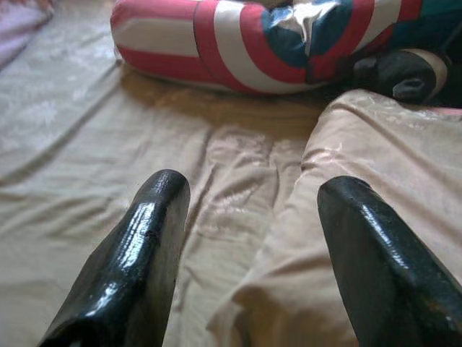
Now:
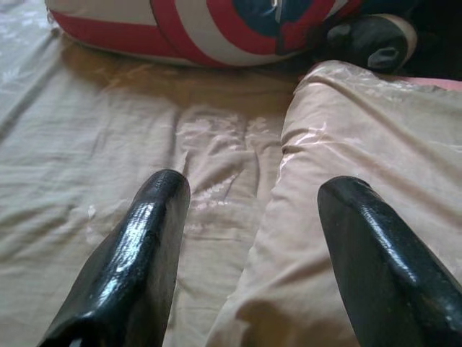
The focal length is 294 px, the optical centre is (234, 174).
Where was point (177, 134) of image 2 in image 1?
[208, 148]
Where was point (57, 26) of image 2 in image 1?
[120, 58]
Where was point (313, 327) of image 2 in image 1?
[299, 315]
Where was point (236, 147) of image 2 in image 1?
[259, 163]
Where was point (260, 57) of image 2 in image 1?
[290, 86]
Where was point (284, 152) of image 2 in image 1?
[302, 170]
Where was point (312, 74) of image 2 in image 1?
[337, 101]
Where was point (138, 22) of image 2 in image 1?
[184, 53]
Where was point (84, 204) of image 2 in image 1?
[121, 198]
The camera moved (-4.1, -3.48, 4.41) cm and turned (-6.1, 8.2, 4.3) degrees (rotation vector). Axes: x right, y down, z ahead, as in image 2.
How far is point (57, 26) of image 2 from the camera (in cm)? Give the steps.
Same point in image 1: (120, 58)
Lens distortion: small
Without the rotation = (120, 58) rotated by (6.1, -8.2, -4.3) degrees = (50, 22)
Shift in x = 50 − 57 = -7 px, too small to triangulate
Depth by eye ≈ 68.5 cm
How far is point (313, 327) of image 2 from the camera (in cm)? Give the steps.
Same point in image 1: (299, 315)
Lens distortion: small
Without the rotation = (299, 315) rotated by (6.1, -8.2, -4.3) degrees = (263, 272)
Shift in y = 272 − 327 = -55 px
Pixels from centre = 272 − 174 = 98 px
Depth = (focal length × move down − pixels from centre × move ahead) ÷ shift = (294 × (-3.48) − 98 × 4.41) ÷ (-55) = (-1023.12 − 432.18) ÷ (-55) = -1455.3 ÷ (-55) = 26.5 cm
